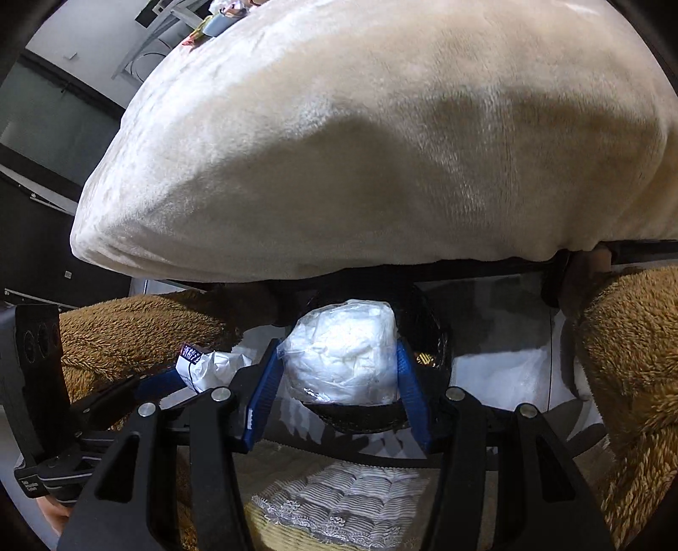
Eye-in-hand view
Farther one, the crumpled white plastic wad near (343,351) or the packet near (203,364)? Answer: the packet
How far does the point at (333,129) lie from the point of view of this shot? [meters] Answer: about 0.087 m
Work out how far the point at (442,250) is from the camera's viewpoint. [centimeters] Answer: about 17.7 cm
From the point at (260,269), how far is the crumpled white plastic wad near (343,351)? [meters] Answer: about 0.155 m
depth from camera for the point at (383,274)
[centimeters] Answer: about 38.5 cm
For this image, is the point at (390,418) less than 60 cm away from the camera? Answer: yes
